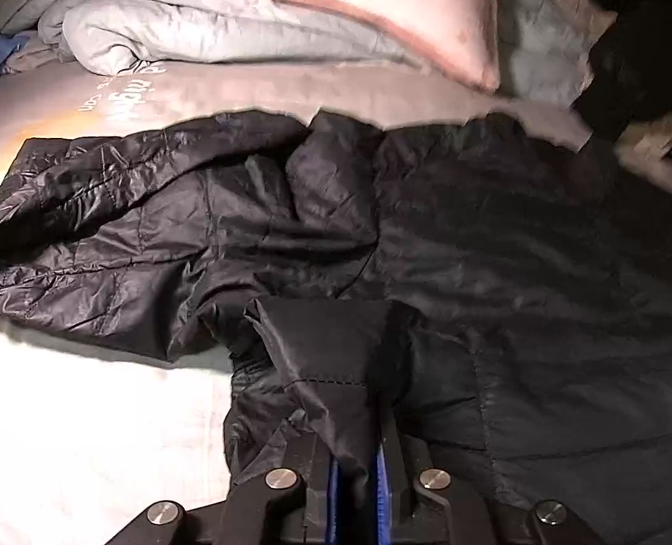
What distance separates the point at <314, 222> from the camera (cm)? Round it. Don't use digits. twenty-three centimetres
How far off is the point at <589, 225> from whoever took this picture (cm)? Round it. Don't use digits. twenty-eight centimetres
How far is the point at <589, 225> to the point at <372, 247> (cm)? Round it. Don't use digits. twenty centimetres
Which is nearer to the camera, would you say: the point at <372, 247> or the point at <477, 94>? the point at <372, 247>
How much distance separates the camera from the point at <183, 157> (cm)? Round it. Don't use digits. twenty-four centimetres
